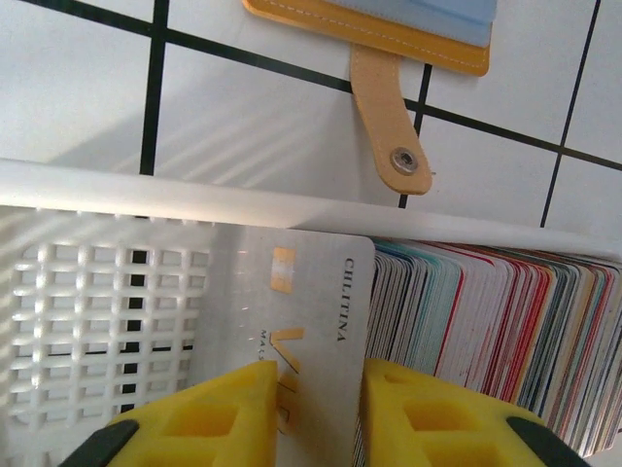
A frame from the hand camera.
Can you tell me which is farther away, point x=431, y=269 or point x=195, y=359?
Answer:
Point x=195, y=359
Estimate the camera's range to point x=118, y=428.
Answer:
6.2 cm
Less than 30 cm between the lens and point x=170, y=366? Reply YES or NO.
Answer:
YES
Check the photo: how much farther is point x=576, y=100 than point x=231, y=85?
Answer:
7.8 cm
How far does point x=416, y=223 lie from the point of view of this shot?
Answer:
11.4 cm
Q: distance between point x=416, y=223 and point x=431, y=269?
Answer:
2.1 cm
